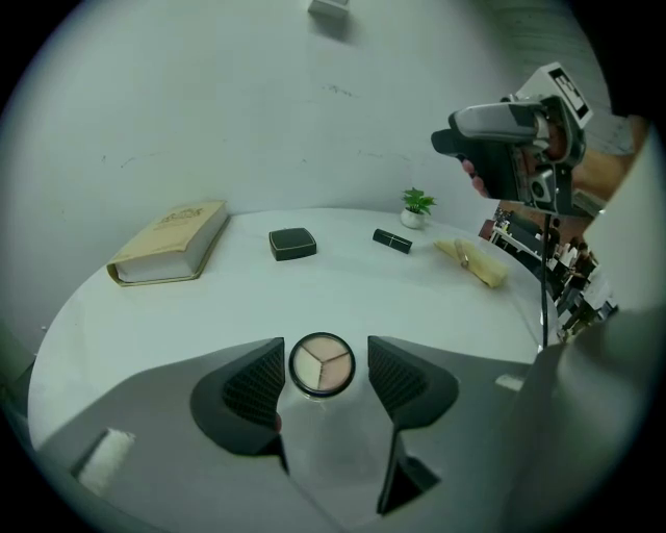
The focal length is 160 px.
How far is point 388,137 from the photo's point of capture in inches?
15.01

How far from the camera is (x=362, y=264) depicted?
234 mm

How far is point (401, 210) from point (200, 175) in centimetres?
65.1

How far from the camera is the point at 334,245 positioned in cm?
27.2

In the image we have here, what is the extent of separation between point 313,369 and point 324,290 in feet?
0.319

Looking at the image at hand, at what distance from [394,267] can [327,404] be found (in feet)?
0.674

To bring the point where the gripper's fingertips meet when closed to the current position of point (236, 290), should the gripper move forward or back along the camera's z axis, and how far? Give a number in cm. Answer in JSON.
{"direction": "forward", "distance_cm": 5.9}

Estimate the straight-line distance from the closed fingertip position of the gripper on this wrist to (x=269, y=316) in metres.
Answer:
0.079

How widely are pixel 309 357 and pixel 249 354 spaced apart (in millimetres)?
50

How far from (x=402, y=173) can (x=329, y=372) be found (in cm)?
60.3

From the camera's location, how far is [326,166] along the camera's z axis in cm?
37.3

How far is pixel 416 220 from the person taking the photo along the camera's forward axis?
14.17 inches

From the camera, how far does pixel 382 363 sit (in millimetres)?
77

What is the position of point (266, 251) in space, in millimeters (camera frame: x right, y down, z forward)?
(-99, -21, 239)

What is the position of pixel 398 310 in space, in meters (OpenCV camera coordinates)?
(0.080, 0.054, 0.170)

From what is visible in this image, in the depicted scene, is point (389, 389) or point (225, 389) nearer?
point (225, 389)

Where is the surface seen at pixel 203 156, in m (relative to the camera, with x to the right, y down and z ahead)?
(-0.274, -0.236, 0.245)

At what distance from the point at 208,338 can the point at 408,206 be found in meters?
0.463

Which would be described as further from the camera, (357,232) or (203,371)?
(357,232)

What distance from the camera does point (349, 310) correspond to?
165 mm

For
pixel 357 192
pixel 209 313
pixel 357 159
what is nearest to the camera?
pixel 209 313

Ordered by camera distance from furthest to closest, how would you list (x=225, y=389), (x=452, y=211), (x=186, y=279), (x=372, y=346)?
(x=452, y=211) > (x=186, y=279) > (x=372, y=346) > (x=225, y=389)

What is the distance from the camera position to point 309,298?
174mm

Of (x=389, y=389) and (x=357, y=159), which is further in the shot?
(x=357, y=159)

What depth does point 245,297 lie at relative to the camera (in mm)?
164

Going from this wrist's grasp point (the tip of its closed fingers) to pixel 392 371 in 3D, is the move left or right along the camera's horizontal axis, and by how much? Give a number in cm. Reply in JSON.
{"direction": "right", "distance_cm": 2.4}

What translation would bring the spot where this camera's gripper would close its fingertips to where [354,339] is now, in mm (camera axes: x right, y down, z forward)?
(16, 18, 29)
